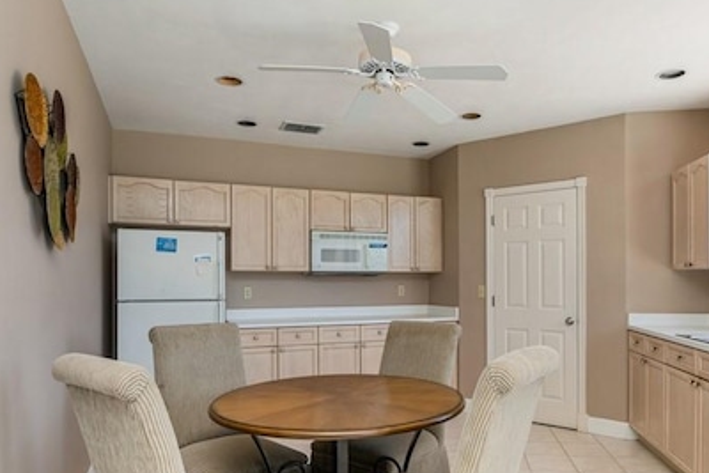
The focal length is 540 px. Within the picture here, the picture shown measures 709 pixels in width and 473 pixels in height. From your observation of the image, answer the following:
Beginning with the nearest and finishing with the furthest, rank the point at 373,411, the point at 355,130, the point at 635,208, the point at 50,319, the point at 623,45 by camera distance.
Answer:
1. the point at 373,411
2. the point at 50,319
3. the point at 623,45
4. the point at 635,208
5. the point at 355,130

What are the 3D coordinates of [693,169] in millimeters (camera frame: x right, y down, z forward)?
(2283, -449, 3552)

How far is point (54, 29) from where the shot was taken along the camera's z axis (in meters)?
2.48

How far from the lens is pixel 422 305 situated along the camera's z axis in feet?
18.1

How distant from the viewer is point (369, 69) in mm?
2509

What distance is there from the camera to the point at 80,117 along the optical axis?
10.3ft

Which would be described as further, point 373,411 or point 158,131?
point 158,131

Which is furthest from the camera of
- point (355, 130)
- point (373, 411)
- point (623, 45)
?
point (355, 130)

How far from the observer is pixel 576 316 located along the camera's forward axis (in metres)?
4.18

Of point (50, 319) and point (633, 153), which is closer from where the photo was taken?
point (50, 319)

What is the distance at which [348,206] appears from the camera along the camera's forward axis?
201 inches

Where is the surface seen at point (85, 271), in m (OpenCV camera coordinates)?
(-1.60, 0.22, 3.38)

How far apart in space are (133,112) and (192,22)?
5.80 feet

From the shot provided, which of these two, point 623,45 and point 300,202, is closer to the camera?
point 623,45

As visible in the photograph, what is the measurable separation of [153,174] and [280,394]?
126 inches

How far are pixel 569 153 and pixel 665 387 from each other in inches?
77.3

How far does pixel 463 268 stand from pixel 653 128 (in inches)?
74.5

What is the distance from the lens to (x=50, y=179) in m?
2.21

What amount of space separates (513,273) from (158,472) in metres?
3.67

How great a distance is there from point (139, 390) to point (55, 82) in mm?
1694

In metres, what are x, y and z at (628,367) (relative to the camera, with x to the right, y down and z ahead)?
(2.05, 0.98, 3.86)

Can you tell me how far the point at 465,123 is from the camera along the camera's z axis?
14.4ft

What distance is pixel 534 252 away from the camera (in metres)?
4.46
